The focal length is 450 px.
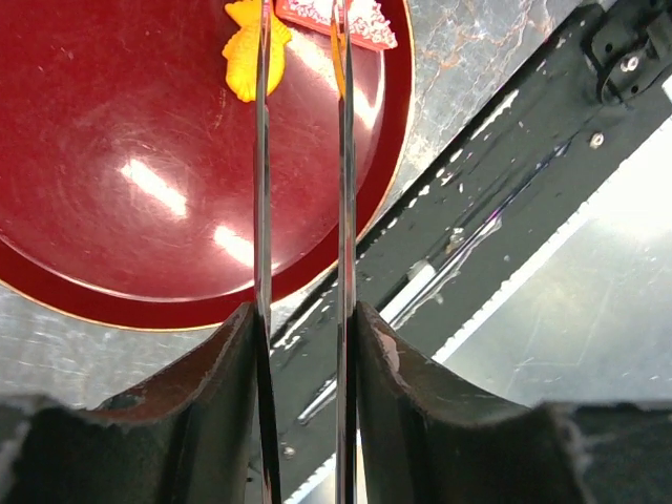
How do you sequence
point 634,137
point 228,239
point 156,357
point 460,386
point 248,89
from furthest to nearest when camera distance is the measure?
point 634,137 → point 156,357 → point 228,239 → point 248,89 → point 460,386

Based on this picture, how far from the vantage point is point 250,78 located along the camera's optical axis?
10.40 inches

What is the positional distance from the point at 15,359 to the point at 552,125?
0.425 m

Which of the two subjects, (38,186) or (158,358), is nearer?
(38,186)

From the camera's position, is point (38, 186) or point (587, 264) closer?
point (38, 186)

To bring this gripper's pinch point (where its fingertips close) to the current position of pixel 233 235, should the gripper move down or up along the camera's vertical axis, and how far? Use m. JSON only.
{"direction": "up", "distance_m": 0.030}

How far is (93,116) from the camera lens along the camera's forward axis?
0.869 ft

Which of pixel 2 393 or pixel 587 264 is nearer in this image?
pixel 2 393

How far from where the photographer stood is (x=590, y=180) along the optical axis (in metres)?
0.367

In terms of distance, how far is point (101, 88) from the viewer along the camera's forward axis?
261mm

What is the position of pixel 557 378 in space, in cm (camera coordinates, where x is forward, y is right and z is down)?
(43.4, 20.6, 11.9)

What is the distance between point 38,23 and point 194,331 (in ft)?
0.706

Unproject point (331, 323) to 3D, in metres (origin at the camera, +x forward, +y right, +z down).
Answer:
(0.359, -0.004, 0.057)

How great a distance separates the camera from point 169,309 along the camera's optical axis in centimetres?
30.9

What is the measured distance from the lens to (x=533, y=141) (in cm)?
34.6

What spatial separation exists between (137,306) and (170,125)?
0.405ft

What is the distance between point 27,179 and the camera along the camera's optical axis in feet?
0.876

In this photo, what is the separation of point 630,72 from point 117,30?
0.346 m

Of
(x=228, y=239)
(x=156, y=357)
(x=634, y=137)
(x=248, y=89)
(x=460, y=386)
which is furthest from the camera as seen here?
(x=634, y=137)

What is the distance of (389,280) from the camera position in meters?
0.358

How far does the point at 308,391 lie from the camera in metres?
0.374

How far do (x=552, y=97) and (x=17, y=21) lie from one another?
1.141 feet

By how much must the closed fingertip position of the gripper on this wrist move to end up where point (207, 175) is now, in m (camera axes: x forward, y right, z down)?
(0.144, -0.074, -0.069)

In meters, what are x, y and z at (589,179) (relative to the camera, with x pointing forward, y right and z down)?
(0.366, 0.198, -0.057)

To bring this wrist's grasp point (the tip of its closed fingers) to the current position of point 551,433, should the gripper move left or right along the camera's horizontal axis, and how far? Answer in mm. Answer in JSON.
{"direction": "right", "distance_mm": 26}

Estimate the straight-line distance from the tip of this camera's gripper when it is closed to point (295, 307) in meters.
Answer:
0.201

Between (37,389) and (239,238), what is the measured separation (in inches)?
7.37
